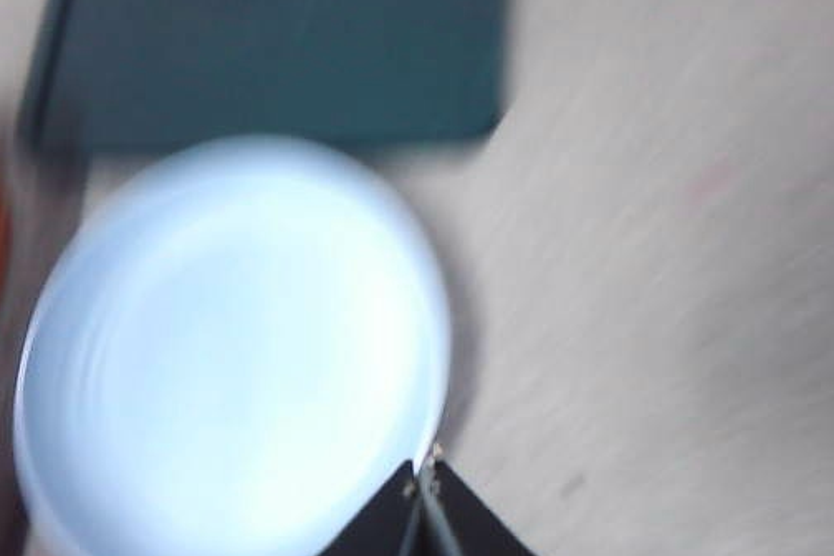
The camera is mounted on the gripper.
Query: How much farther forward along the tool axis is the plate at pixel (230,356) than the fingertips? Give it in cm. Number only.
Result: 20.7
Query: Left or right of the claw is the plate at pixel (230,356)?
Result: left
